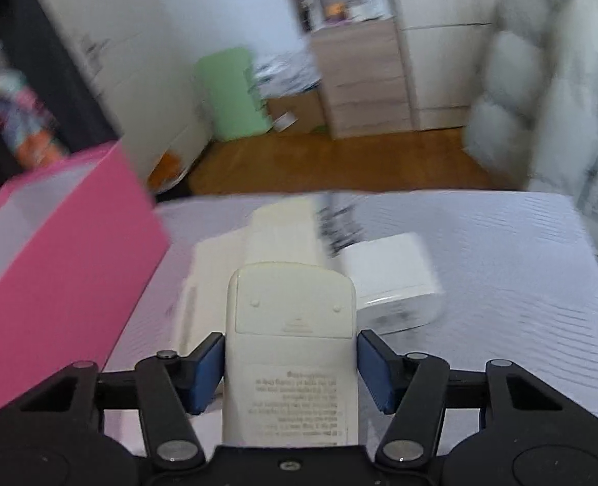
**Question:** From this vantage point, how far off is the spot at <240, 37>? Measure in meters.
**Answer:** 2.003 m

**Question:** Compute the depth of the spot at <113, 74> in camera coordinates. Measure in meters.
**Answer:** 1.603 m

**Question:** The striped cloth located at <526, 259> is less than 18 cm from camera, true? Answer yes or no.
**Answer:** no

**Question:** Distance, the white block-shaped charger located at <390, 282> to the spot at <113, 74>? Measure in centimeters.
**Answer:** 190.1 cm

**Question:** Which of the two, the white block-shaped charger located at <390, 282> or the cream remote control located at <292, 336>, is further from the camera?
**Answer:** the white block-shaped charger

